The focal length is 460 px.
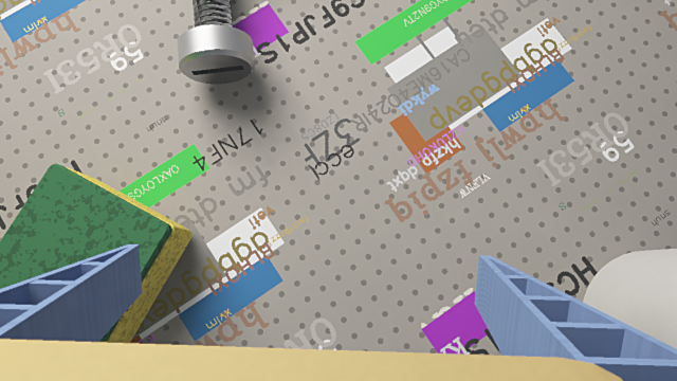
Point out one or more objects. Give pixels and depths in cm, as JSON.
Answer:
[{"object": "sponge", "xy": [87, 230], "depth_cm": 20.5}]

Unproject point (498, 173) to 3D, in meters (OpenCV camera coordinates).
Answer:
(0.086, -0.009, 0.250)

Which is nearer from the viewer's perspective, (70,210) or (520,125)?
(70,210)

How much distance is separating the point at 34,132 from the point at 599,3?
325 millimetres

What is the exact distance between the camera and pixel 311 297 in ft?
0.78

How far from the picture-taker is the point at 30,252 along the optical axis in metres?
0.20

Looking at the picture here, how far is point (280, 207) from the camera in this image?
245mm

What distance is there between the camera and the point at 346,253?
24.1 centimetres

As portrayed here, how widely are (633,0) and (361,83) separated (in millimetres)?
166

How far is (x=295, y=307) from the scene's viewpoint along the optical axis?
236 millimetres

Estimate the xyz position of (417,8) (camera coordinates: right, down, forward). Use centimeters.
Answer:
(4.5, -10.4, 26.6)

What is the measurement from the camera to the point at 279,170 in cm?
24.8

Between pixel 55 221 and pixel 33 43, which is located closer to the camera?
pixel 55 221

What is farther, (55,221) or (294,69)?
(294,69)

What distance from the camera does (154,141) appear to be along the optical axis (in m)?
0.25

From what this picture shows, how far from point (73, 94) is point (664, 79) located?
1.079 ft

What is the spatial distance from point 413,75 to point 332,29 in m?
0.05

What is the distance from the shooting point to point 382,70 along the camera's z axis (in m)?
0.26
